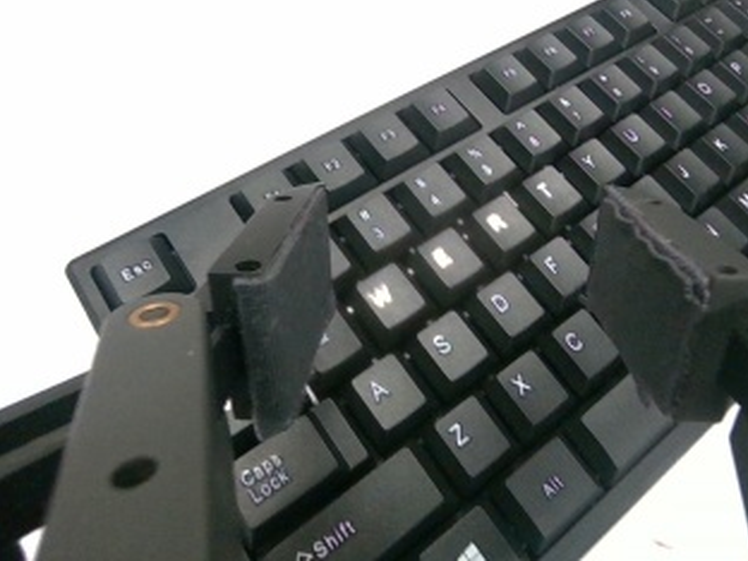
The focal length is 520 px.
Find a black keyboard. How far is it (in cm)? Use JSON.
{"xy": [727, 99], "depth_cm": 17.2}
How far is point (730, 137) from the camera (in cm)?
16.5
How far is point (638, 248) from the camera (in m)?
0.09
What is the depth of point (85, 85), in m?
0.17
